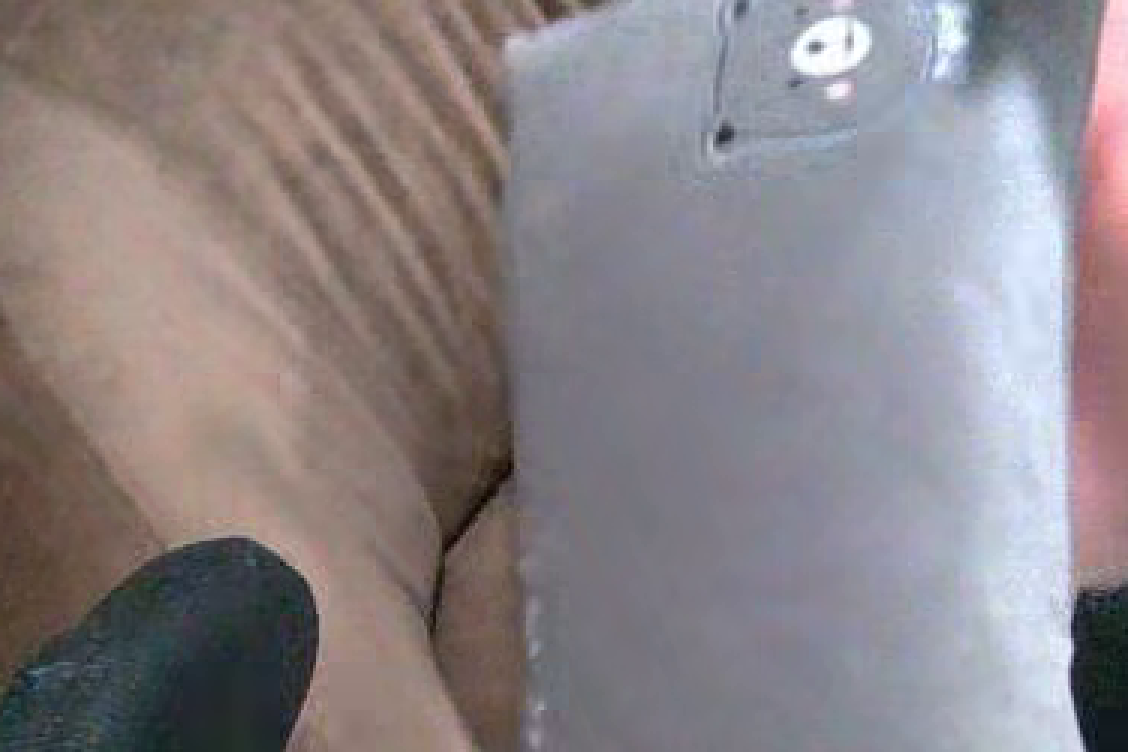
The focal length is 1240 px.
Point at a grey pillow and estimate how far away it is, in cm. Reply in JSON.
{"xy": [792, 178], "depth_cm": 44.4}
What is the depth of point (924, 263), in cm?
42.5
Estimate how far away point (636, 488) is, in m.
0.489
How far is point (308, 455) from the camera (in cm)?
54.0
